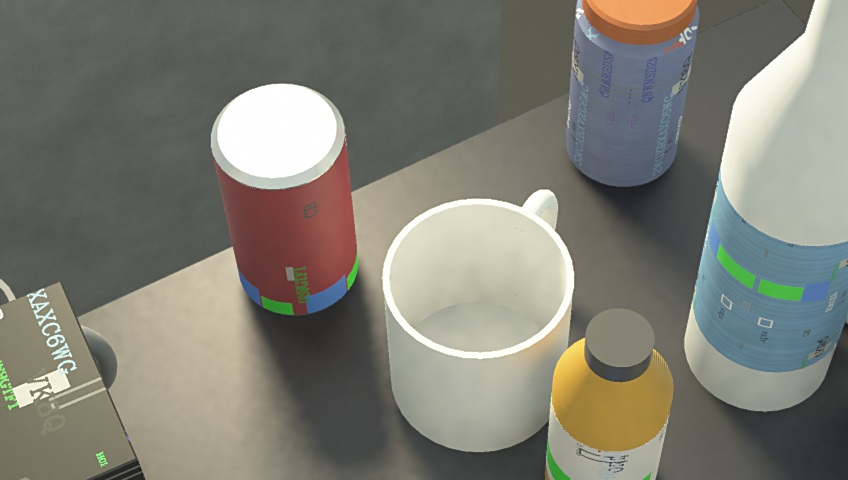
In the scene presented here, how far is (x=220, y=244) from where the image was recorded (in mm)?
1491

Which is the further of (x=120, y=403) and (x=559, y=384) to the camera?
(x=120, y=403)

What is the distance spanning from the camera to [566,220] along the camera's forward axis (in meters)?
0.894

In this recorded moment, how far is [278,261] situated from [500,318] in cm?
12.5

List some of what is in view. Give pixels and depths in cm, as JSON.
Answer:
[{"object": "bottle", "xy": [609, 403], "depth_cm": 70.3}]

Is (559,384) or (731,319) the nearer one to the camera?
(559,384)

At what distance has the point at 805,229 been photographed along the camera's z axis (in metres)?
0.690

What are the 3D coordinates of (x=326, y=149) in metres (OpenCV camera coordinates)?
(-0.047, -0.044, 0.772)

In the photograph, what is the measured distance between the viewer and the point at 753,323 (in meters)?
0.760

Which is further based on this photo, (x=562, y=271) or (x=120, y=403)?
(x=120, y=403)

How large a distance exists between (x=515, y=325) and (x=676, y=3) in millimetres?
189

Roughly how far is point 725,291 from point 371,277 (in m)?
0.209

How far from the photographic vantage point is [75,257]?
4.582ft

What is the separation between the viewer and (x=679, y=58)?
0.821 m

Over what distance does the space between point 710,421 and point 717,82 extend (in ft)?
0.752

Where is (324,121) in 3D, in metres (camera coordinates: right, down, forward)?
(-0.049, -0.058, 0.782)

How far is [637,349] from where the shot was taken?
0.689 meters

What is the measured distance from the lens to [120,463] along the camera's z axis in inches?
25.43
